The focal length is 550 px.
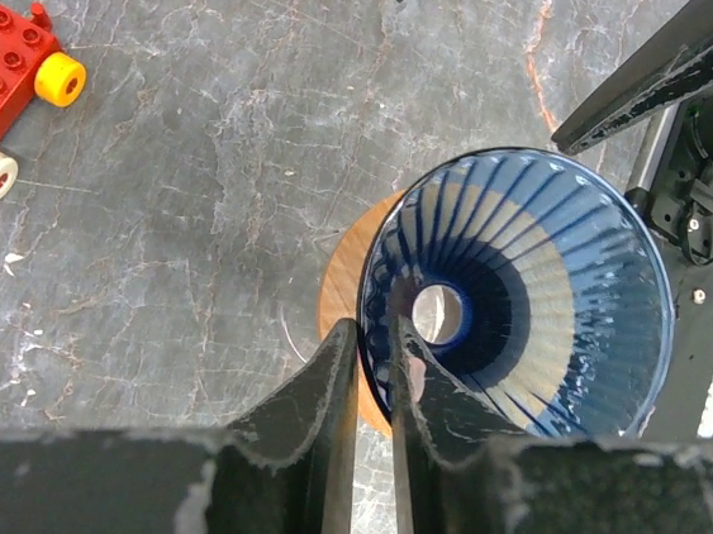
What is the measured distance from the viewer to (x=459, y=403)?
87mm

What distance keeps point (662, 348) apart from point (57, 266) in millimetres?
294

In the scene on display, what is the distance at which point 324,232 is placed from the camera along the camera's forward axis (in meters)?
0.34

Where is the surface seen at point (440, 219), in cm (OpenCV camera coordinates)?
(2.9, -1.6, 18.8)

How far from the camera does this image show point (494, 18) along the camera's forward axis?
399 millimetres

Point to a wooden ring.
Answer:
(340, 287)

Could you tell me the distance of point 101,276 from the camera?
0.31 metres

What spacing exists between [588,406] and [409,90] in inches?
10.72

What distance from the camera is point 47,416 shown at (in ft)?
0.96

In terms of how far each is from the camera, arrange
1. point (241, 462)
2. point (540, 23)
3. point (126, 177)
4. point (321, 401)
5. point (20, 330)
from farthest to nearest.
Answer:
point (540, 23)
point (126, 177)
point (20, 330)
point (321, 401)
point (241, 462)

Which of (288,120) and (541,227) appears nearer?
(541,227)

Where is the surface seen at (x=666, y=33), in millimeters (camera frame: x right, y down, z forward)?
(66, -50, 113)

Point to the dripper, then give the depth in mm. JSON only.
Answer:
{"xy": [543, 296], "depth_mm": 186}

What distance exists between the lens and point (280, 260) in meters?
0.34

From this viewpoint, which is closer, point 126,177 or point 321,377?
point 321,377

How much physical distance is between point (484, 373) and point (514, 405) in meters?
0.02

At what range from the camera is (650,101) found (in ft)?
0.38

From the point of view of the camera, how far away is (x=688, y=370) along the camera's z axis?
15.62 inches

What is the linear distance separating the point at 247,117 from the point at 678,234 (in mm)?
325
